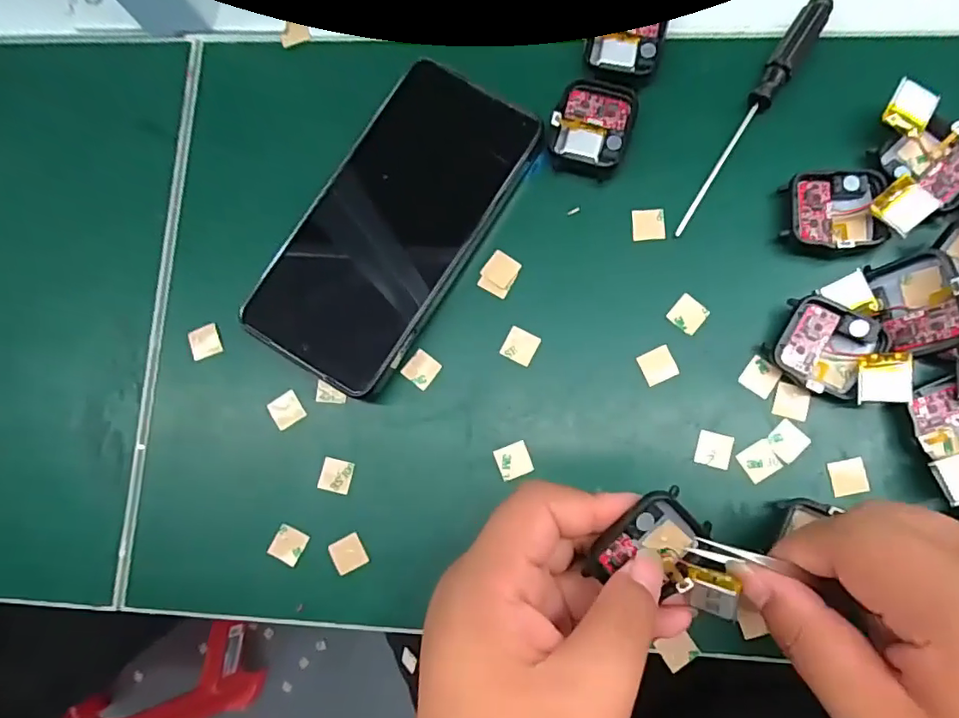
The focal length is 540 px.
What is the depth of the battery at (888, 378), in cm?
23.1
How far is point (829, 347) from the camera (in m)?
0.236
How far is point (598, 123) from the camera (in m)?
0.260
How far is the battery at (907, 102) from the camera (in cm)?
24.4
